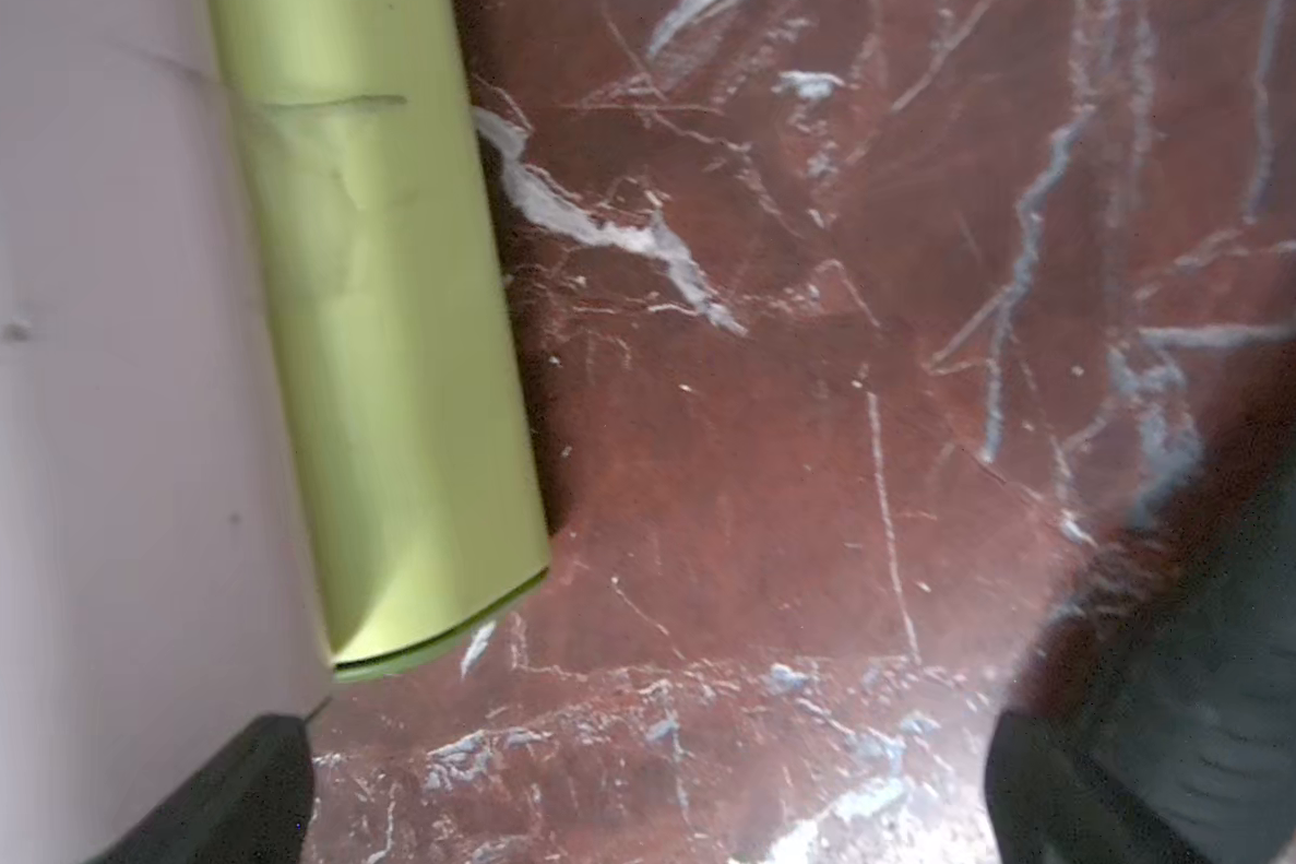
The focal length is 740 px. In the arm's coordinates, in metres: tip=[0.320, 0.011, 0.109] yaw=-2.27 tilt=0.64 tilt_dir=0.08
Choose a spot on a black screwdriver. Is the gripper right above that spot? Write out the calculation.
Black screwdriver: at (1220, 703)
Going straight down, the gripper lands at: (833, 543)
Gap right in the picture ≈ 0.072 m
Gap up in the picture ≈ -0.008 m
Picture right, in the arm's axes = (cos(yaw), sin(yaw)) = (cos(-2.27), sin(-2.27)) = (-0.644, -0.765)
Picture up, in the arm's axes = (-sin(yaw), cos(yaw)) = (0.765, -0.644)
Move = gap right * picture right + gap up * picture up = 0.072 * (-0.644, -0.765) + (-0.008) * (0.765, -0.644) = (-0.052, -0.050) m
New position = tip + move = (0.320, 0.011) + (-0.052, -0.050) = (0.268, -0.039) m
Length of the move = sqrt((-0.052)^2 + (-0.050)^2) = 0.072 m
Lined up (within 0.02 m)? 0.072 >= 0.02, so no
